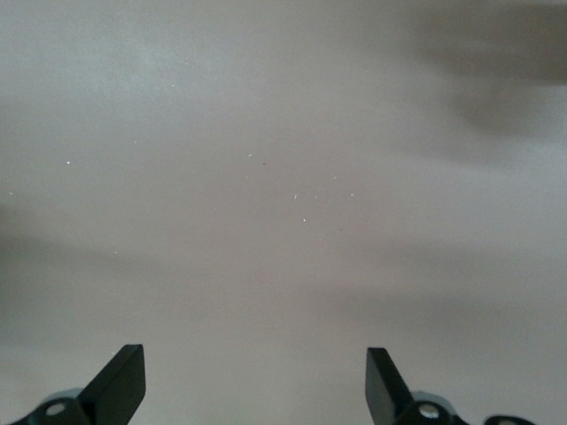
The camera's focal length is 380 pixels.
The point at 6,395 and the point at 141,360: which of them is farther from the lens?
The point at 6,395

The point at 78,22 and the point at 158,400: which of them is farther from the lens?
The point at 158,400

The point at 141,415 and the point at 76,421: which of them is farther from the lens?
The point at 141,415

